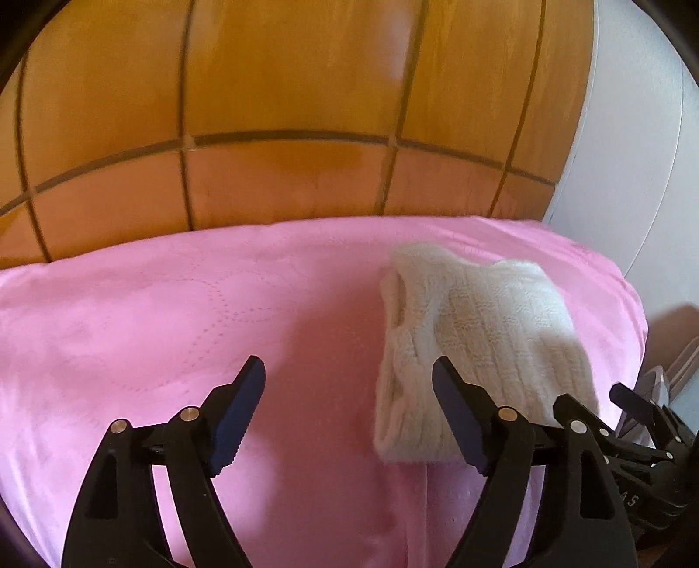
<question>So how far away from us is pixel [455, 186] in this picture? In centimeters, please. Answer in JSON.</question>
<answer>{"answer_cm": 57.8}</answer>
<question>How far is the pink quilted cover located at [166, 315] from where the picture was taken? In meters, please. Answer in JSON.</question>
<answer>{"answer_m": 0.253}</answer>
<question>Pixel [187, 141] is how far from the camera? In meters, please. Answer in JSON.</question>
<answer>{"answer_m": 0.325}</answer>
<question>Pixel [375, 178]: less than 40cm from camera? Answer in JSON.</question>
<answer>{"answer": false}</answer>
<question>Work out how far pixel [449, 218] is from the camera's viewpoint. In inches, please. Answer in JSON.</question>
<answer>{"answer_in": 24.6}</answer>
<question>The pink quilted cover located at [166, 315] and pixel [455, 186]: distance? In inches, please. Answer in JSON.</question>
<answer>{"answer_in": 24.8}</answer>
